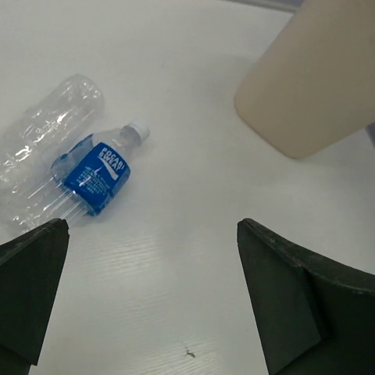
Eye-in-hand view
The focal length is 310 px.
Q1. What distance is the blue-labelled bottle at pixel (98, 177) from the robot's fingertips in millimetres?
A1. 192 millimeters

